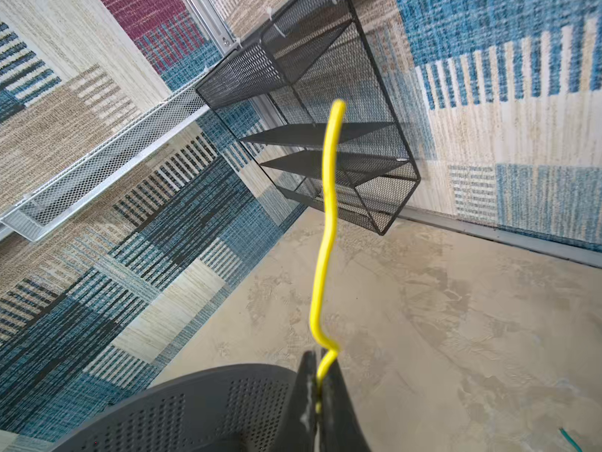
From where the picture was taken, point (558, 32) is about 21.2 cm away.
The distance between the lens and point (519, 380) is 25.9 cm.
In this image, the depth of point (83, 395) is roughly 62.2 cm.
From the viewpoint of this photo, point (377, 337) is 38.0 cm away.
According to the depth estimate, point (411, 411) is 29.9 cm from the camera.
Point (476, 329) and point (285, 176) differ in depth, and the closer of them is point (476, 329).
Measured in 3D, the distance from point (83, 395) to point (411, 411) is 72.0 cm.
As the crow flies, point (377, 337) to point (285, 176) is 50.6 cm.
